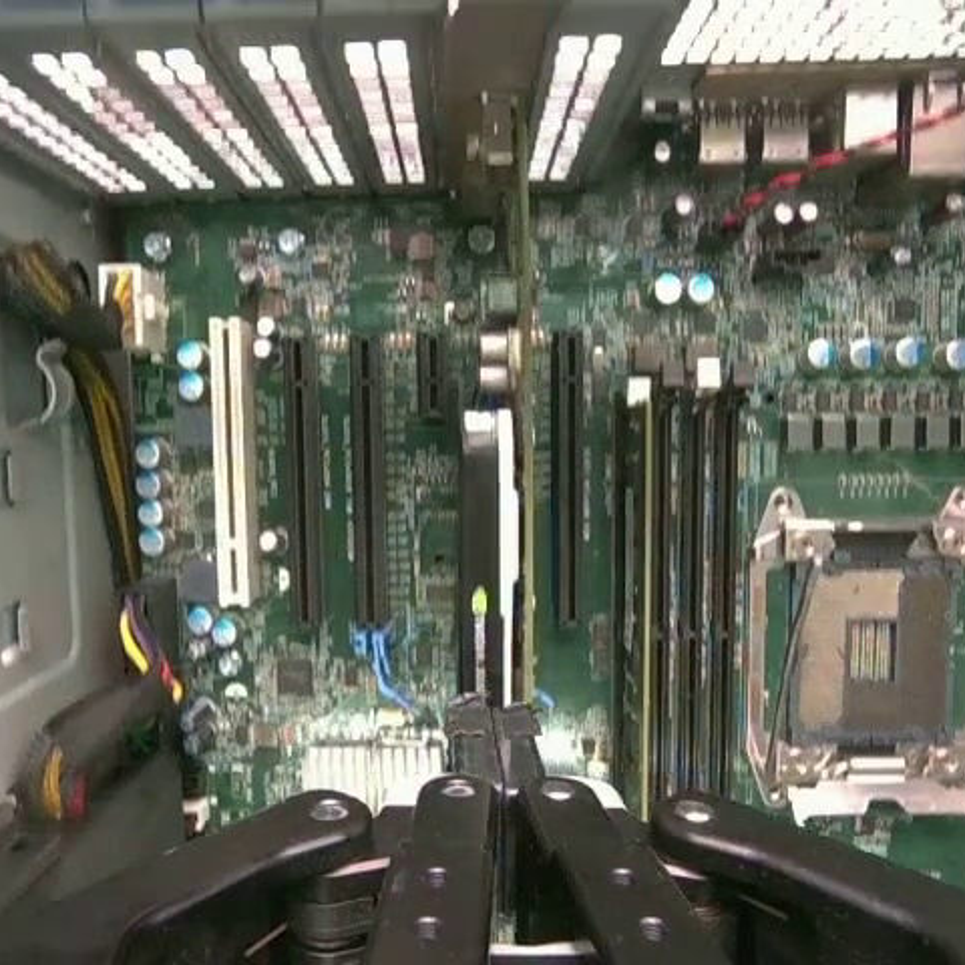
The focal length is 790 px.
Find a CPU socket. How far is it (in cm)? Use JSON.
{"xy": [869, 644], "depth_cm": 24.6}
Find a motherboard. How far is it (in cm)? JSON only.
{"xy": [770, 563], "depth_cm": 24.5}
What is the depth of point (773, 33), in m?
0.187
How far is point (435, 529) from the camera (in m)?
0.249
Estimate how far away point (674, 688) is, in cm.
24.8
